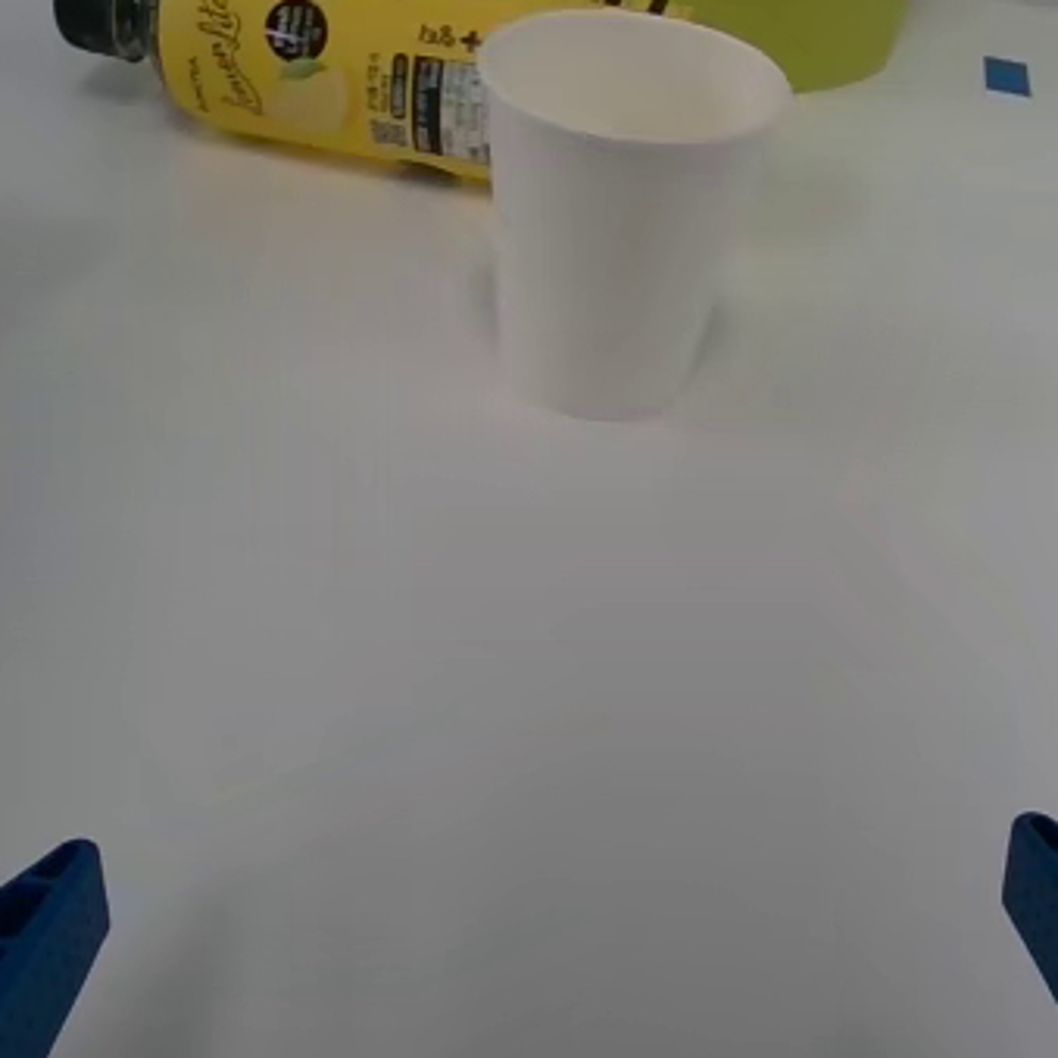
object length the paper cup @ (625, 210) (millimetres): 98
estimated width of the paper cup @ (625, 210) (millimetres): 60
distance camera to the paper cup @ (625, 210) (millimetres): 268
